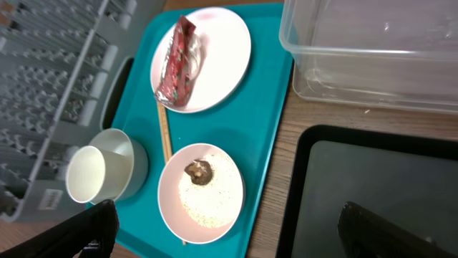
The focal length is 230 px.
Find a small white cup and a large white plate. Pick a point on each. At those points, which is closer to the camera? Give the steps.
Small white cup: at (97, 175), depth ≈ 30.7 cm
Large white plate: at (222, 29), depth ≈ 38.6 cm
Compare the depths: 30.7 < 38.6
Closer: small white cup
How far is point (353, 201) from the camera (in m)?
0.255
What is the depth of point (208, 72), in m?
0.380
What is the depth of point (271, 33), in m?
0.356
